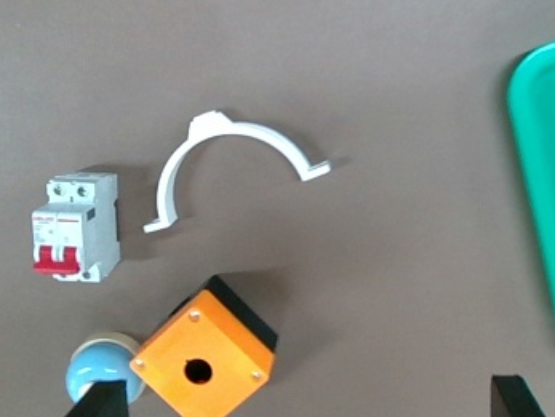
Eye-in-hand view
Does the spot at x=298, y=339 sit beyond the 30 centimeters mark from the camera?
yes
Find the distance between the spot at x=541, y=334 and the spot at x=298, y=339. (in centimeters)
approx 19.9 centimeters
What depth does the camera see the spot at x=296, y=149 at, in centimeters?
Roughly 46.1 centimeters.
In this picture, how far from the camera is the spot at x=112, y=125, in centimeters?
Somewhere near 49.3 centimeters.
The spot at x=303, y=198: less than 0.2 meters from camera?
no
